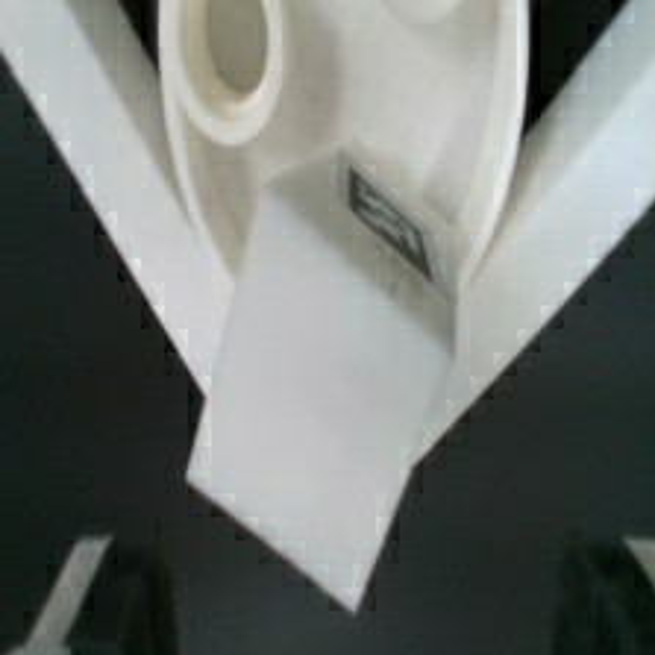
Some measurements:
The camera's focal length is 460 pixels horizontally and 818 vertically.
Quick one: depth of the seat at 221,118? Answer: 135 mm.
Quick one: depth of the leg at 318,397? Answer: 80 mm.
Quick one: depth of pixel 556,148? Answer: 142 mm.
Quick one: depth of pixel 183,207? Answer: 141 mm.
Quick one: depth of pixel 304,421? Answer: 81 mm.
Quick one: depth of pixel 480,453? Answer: 188 mm.
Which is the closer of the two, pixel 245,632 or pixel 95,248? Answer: Pixel 95,248.
